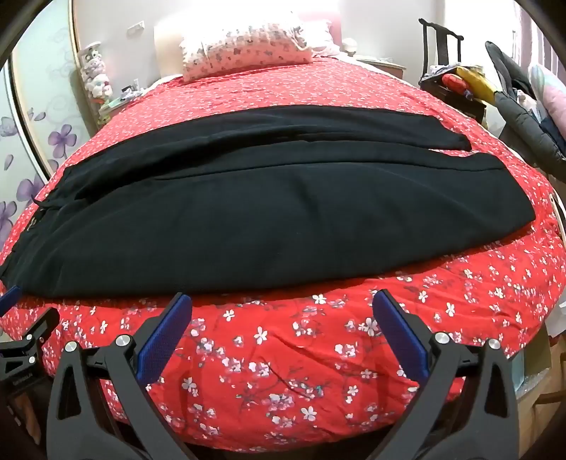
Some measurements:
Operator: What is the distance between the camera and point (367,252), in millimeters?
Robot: around 158 millimeters
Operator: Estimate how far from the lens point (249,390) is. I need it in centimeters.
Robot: around 11.0 centimeters
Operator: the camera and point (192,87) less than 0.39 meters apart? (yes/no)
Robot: no
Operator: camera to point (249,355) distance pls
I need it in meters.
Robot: around 0.127 meters
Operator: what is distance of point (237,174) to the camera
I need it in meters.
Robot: around 0.236 meters
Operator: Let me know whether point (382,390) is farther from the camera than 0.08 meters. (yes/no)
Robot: yes
